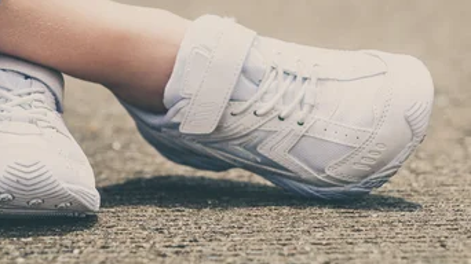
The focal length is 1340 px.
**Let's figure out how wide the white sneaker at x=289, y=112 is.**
Roughly 9.4 centimetres.

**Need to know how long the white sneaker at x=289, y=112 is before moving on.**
It's 20.1 centimetres long.

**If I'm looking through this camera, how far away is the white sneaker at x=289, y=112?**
The white sneaker at x=289, y=112 sits about 89.5 centimetres away.

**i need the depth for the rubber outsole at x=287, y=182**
Maybe 91.8 centimetres.

